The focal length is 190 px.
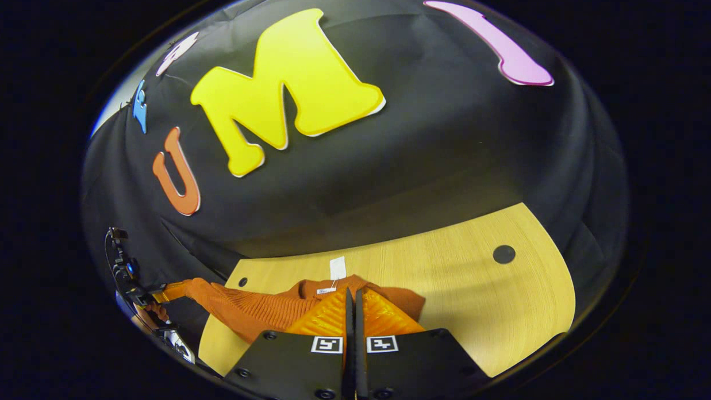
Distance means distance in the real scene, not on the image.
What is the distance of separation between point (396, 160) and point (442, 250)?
270mm

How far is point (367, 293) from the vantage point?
0.120 metres

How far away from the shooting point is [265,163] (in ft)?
1.095

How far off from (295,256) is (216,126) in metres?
0.517

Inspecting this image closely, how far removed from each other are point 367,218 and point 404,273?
6.83 inches

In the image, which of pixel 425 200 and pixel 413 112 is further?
pixel 425 200

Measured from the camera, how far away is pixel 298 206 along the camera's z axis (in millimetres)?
400

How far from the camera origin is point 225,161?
0.338 meters

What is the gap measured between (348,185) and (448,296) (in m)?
0.328

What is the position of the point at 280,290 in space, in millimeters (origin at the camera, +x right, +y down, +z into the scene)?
(-234, 320, 478)

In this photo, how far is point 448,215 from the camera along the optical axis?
0.415m

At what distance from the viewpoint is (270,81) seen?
0.230m

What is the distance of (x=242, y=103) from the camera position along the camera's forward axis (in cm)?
25.5

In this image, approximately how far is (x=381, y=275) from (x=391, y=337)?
1.240 feet

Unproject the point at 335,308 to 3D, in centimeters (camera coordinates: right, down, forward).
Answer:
(-1.2, 7.9, 9.9)

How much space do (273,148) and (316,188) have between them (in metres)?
0.124

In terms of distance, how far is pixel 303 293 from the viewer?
0.420 metres

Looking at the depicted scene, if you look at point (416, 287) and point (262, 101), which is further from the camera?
point (416, 287)

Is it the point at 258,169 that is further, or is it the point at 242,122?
the point at 258,169

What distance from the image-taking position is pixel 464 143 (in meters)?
0.275

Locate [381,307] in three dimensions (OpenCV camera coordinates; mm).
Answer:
(17, 79, 100)
